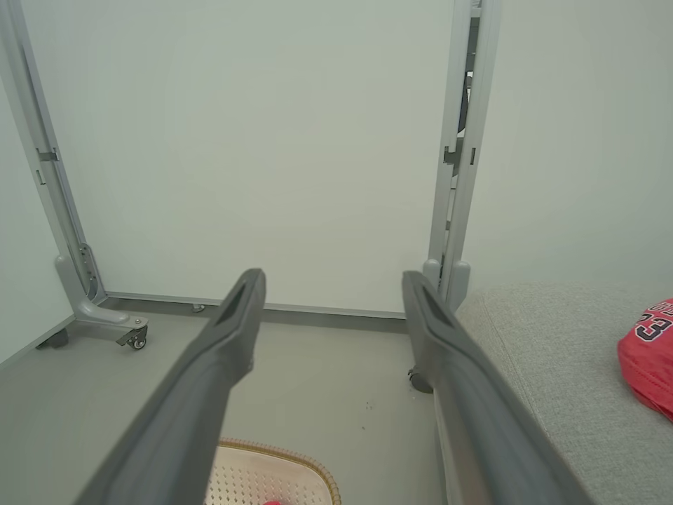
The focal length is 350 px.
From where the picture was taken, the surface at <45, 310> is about 31 in away.
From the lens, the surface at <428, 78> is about 27 in away.
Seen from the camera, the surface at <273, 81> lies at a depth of 28 in.
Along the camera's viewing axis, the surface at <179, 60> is 28 in out.
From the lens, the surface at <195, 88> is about 29 in away.
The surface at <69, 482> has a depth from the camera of 22 in.
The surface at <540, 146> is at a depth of 28 in.
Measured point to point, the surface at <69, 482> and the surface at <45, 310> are 17 in apart.
